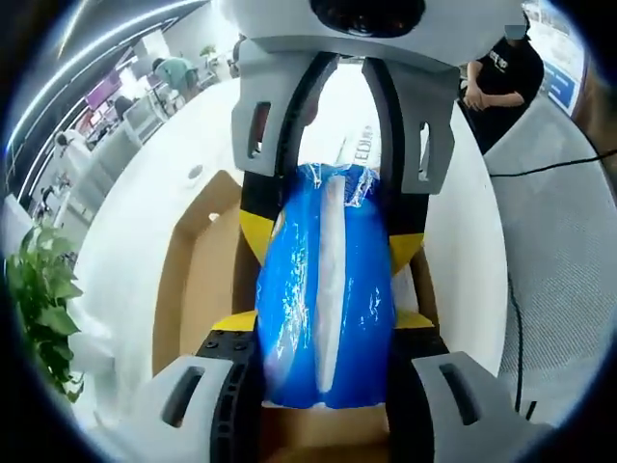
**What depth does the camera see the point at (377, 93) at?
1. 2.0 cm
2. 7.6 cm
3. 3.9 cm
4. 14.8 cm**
2

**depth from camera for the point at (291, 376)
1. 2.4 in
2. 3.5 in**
1

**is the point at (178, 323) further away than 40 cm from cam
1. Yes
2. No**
2

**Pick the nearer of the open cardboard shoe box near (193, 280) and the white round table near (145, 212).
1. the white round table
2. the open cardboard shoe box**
2

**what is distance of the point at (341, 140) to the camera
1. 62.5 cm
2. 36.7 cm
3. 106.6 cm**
2

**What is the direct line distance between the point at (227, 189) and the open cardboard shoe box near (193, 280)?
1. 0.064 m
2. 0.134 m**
2

